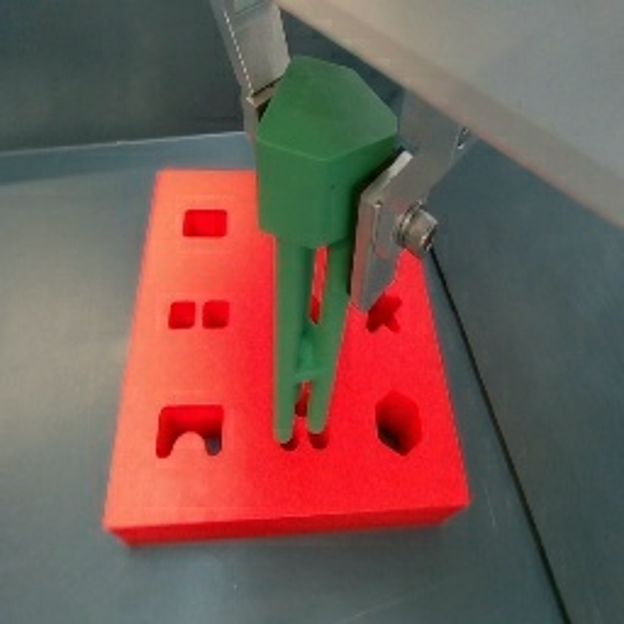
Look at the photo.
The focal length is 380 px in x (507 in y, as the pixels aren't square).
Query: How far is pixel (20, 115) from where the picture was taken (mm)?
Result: 390mm.
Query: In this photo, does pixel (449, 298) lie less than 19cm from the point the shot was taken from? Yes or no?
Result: No.
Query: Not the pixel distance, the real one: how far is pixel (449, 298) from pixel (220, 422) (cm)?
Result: 23.9cm.
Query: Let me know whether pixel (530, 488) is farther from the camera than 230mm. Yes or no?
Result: Yes.
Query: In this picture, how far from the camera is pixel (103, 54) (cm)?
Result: 37.7cm.
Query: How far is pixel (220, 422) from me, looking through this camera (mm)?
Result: 274mm.
